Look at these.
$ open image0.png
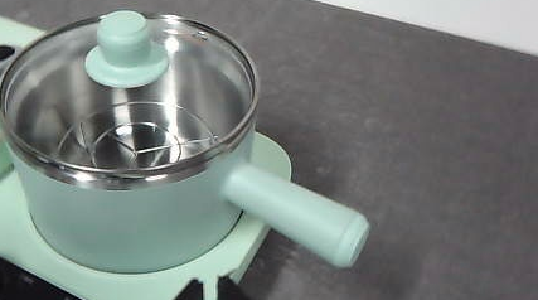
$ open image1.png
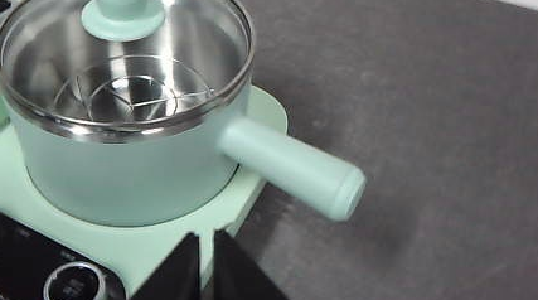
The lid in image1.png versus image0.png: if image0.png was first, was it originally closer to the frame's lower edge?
Yes
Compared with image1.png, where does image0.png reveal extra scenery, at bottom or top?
Top
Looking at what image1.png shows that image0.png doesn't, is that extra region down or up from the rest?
Down
